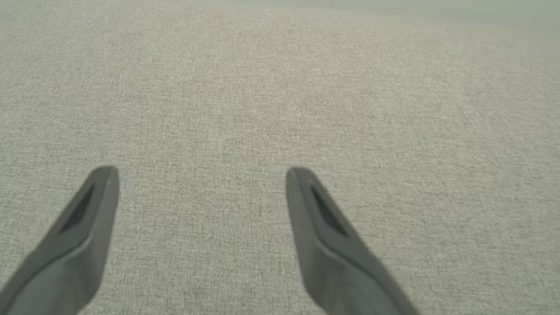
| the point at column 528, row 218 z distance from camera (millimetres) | 265 |
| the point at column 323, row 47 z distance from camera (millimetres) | 379 |
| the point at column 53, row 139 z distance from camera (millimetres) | 240 |
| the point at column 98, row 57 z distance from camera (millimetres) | 314 |
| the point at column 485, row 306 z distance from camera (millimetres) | 224 |
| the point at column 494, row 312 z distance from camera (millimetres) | 223 |
